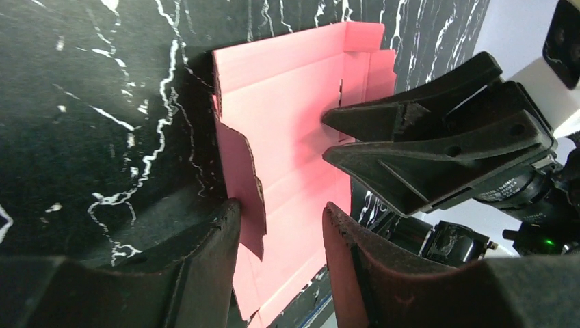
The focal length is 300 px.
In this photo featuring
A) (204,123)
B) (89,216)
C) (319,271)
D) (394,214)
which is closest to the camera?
(89,216)

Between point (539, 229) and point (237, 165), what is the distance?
0.898 feet

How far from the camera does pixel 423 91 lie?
216 mm

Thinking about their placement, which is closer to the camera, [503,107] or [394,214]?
[503,107]

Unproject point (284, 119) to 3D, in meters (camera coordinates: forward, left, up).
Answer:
(0.201, 0.000, 0.032)

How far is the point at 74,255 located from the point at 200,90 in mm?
93

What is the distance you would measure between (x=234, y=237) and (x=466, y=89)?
0.615ft

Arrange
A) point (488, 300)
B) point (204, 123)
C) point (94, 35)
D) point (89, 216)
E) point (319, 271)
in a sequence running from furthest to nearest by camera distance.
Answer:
point (319, 271) > point (204, 123) > point (89, 216) > point (94, 35) > point (488, 300)

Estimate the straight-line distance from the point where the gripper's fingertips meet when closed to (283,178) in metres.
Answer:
0.073

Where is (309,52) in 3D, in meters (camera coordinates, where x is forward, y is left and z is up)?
(0.197, -0.017, 0.076)

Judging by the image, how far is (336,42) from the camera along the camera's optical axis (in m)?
0.214

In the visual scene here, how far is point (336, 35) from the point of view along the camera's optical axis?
21.2 centimetres

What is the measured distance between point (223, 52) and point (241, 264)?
0.144 meters

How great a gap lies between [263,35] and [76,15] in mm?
90

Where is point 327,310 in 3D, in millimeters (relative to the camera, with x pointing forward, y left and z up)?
(422, -62, -206)

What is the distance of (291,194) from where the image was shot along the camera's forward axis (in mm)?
236

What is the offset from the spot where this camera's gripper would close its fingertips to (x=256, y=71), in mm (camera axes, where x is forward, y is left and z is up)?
(18, 14, 72)

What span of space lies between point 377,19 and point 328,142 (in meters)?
0.113

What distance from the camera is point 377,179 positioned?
21.6 cm

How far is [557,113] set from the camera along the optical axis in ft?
0.571

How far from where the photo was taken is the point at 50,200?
112 millimetres

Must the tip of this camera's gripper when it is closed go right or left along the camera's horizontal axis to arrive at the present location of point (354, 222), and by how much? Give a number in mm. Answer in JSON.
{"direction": "right", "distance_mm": 28}

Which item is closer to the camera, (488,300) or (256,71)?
(488,300)

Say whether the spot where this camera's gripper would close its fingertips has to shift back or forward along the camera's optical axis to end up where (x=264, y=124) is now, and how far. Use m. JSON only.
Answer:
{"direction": "forward", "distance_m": 0.039}

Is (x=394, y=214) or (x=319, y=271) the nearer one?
(x=319, y=271)

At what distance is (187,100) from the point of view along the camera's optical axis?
14.2 cm

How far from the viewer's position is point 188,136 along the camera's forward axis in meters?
0.149
